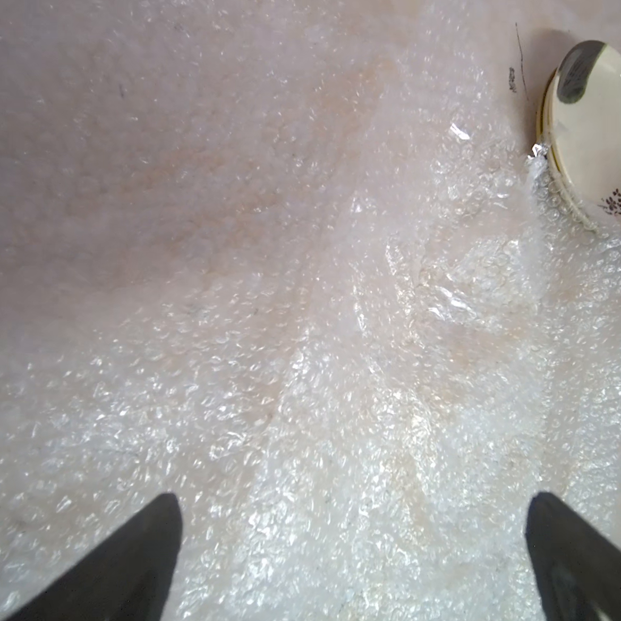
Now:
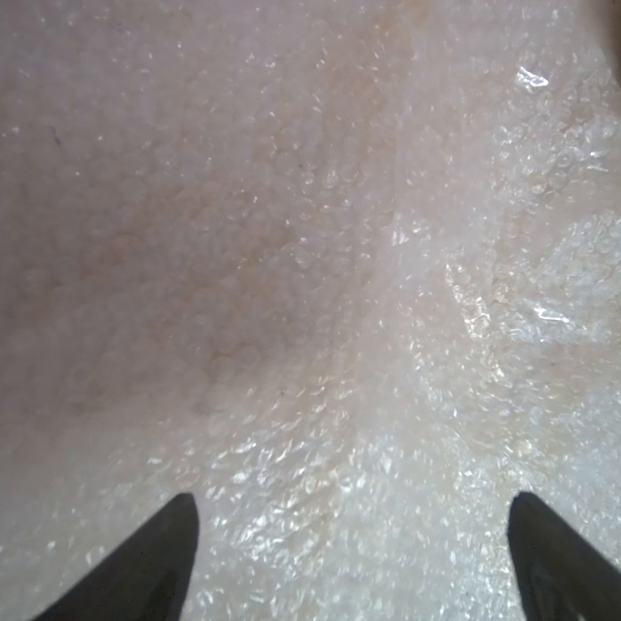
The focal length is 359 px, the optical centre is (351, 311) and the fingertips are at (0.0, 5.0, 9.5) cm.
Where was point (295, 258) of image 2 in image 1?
[279, 216]
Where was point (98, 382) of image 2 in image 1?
[123, 266]
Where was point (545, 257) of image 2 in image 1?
[458, 259]
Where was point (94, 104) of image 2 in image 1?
[155, 76]
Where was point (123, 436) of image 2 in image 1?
[136, 308]
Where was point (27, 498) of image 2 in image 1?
[56, 333]
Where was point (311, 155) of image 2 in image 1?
[302, 149]
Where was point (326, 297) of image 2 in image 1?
[298, 248]
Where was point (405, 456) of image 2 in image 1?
[338, 373]
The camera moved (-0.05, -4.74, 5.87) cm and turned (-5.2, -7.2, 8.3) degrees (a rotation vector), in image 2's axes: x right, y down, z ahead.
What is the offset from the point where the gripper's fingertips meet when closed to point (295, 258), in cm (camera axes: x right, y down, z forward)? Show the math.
Same point in image 1: (279, 216)
Lens distortion: small
Corrected for the turn = (279, 216) rotated by (5.2, 7.2, -8.3) degrees = (308, 191)
Disparity in y = 191 − 258 = -67 px
Pixels from centre = 191 − 311 = -120 px
Depth = (focal length × move down − pixels from centre × move ahead) ÷ disparity = (359 × (-4.74) − (-120) × 5.87) ÷ (-67) = (-1701.66 − (-704.4)) ÷ (-67) = -997.26 ÷ (-67) = 14.9 cm
Right of the camera ≈ -2.3 cm
Down from the camera ≈ -2.0 cm
From the fingertips = (right, down, depth) − fingertips = (-2.3, -2.0, 14.9) − (0.0, 5.0, 9.5) = (-2.3, -7.0, 5.4) cm
Between the fingers? no
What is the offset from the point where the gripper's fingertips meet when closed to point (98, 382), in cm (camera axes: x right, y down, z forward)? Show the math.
Same point in image 1: (123, 266)
Lens distortion: small, but non-square pixels can throw off triangulation
Depth ≈ 13.4 cm
Right of the camera ≈ -9.5 cm
Down from the camera ≈ 2.5 cm
From the fingertips = (right, down, depth) − fingertips = (-9.5, 2.5, 13.4) − (0.0, 5.0, 9.5) = (-9.5, -2.5, 3.9) cm
Between the fingers? no
